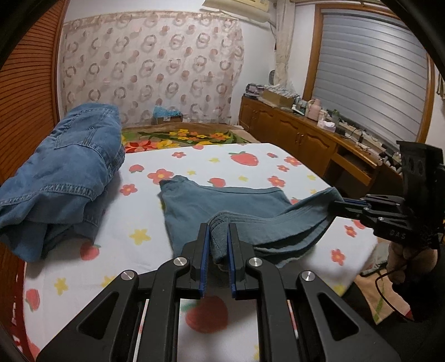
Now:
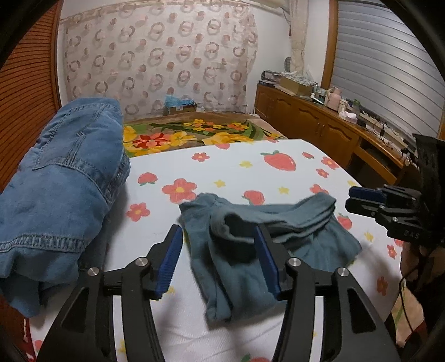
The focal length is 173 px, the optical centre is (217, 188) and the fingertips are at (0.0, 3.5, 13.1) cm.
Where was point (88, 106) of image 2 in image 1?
[95, 109]
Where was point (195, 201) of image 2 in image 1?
[170, 180]
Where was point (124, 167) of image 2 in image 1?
[122, 153]
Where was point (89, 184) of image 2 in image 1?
[100, 158]
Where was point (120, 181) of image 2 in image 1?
[118, 163]
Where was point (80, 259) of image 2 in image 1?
[86, 208]
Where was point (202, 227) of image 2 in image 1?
[175, 195]
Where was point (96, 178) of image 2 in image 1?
[104, 156]
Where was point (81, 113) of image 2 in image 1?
[90, 114]
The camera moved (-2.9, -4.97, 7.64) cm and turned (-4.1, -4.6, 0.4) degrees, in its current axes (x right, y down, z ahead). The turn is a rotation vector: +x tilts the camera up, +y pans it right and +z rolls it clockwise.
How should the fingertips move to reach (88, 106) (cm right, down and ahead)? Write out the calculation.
In image 1: (95, 109)
Lens distortion: too large to triangulate
Depth ≈ 17.1 cm
Right of the camera ≈ -18.2 cm
Down from the camera ≈ -11.4 cm
From the fingertips = (right, down, depth) - fingertips = (-18.2, -11.4, 17.1) - (0.0, 3.5, 13.1) = (-18.2, -14.9, 4.0) cm
Between the fingers? no
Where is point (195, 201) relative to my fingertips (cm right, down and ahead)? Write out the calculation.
In image 1: (170, 180)
Lens distortion: small
Without the rotation = (170, 180) rotated by (4.1, 4.6, -0.4) degrees = (184, 168)
Disparity in y = 168 - 201 = -33 px
Pixels from centre = 168 - 188 = -20 px
Depth = (focal length * move down - pixels from centre * move ahead) / disparity = (173 * (-4.97) - (-20) * 7.64) / (-33) = (-859.81 - (-152.8)) / (-33) = -707.01 / (-33) = 21.4 cm
Right of the camera = (x - centre x) * depth / focal length = (195 - 217) * 21.4 / 173 = -2.7 cm
Down from the camera = (y - centre y) * depth / focal length = (201 - 188) * 21.4 / 173 = 1.6 cm
From the fingertips = (right, down, depth) - fingertips = (-2.7, 1.6, 21.4) - (0.0, 3.5, 13.1) = (-2.7, -1.9, 8.3) cm
Between the fingers? no
